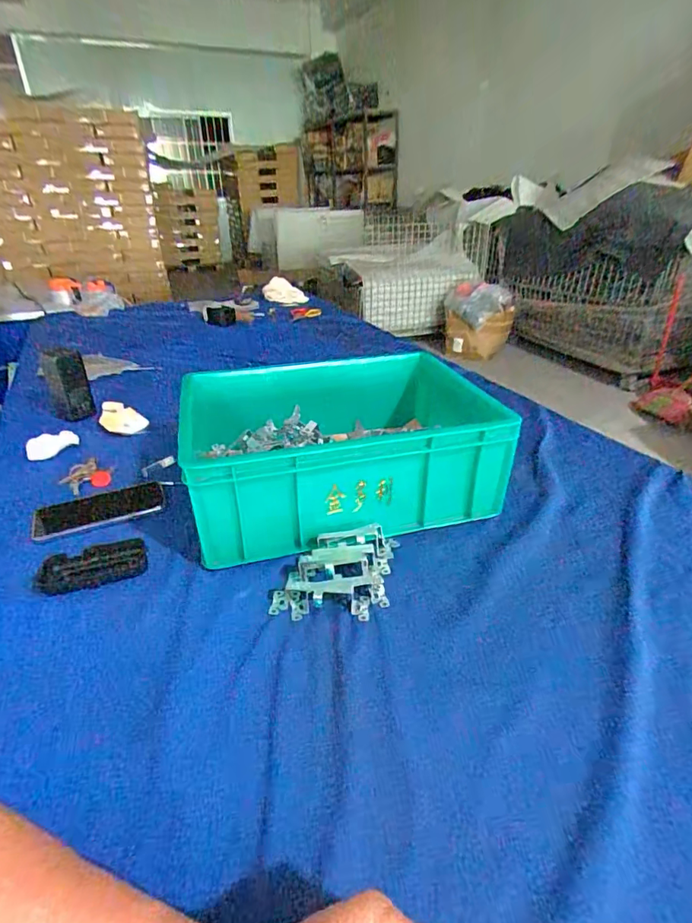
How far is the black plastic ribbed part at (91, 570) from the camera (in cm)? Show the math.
Edge pixels: (33, 582), (147, 554)
Real span ≈ 13.8 cm
Span in pixels = √((147 - 33)² + (582 - 554)²) = 117 px
Focal length ≈ 480 px
Distance from the camera = focal length · real span / span in pixels = 480 · 13.8 / 117 = 56.6 cm
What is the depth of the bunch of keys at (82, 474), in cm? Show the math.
Edge pixels: (67, 486), (109, 469)
Real span ≈ 7.0 cm
Span in pixels = √((109 - 67)² + (486 - 469)²) = 45 px
Distance from the camera = focal length · real span / span in pixels = 480 · 7.0 / 45 = 74.7 cm
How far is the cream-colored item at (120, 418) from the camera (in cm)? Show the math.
Edge pixels: (99, 414), (148, 425)
Real span ≈ 9.2 cm
Span in pixels = √((148 - 99)² + (425 - 414)²) = 50 px
Distance from the camera = focal length · real span / span in pixels = 480 · 9.2 / 50 = 88.3 cm
